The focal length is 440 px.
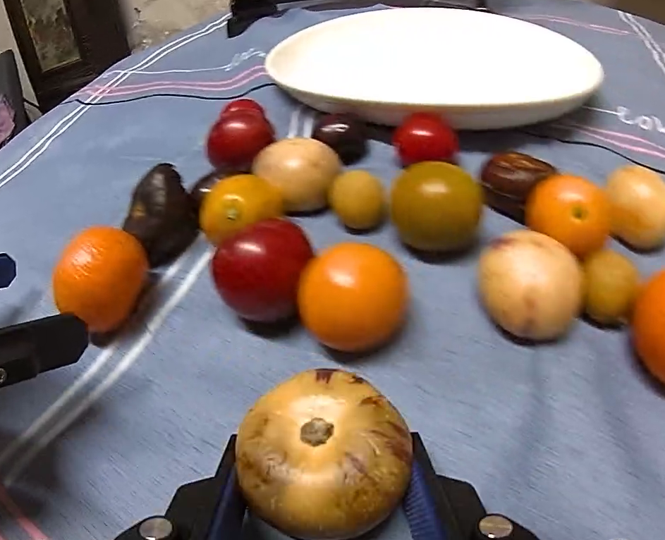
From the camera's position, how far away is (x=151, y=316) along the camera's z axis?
18.0cm

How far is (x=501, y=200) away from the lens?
191 millimetres

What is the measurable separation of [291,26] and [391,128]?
345 mm

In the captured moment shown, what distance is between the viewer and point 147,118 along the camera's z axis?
351mm

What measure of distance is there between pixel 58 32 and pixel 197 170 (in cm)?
170.0

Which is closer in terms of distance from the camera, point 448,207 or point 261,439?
point 261,439

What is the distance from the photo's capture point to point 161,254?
19.8 centimetres

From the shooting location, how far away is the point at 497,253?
14.4 cm

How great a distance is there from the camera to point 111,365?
0.533 feet

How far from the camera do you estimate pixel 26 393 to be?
6.10 inches

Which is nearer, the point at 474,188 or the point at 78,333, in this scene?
the point at 78,333

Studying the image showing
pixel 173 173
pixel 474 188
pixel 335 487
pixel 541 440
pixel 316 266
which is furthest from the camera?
pixel 173 173

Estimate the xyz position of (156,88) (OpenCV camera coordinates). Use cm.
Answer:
(-18.0, -19.6, 40.1)

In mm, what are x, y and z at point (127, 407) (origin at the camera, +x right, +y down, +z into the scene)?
(-78, 50, 145)

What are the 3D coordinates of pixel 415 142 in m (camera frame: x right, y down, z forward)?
(0.042, -0.067, 0.214)

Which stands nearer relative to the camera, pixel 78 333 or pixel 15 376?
pixel 15 376

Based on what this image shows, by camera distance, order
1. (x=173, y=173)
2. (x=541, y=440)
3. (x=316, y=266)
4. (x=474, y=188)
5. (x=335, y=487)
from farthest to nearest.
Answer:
(x=173, y=173), (x=474, y=188), (x=316, y=266), (x=541, y=440), (x=335, y=487)

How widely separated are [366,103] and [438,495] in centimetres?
20.3

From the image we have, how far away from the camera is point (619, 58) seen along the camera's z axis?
34.2 centimetres

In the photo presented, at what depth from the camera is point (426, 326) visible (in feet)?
0.505

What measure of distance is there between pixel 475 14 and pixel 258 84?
229 mm

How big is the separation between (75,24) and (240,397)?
5.688 ft

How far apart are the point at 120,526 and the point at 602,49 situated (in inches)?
21.51
